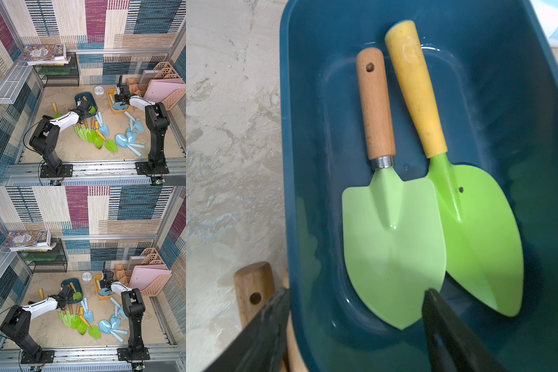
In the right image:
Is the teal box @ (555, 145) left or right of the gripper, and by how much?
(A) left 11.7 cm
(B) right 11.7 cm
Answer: (B) right 11.7 cm
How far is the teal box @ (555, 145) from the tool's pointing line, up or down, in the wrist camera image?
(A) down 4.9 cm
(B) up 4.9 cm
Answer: (B) up 4.9 cm
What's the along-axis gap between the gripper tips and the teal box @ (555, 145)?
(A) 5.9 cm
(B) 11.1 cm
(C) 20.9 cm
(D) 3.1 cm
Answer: (A) 5.9 cm
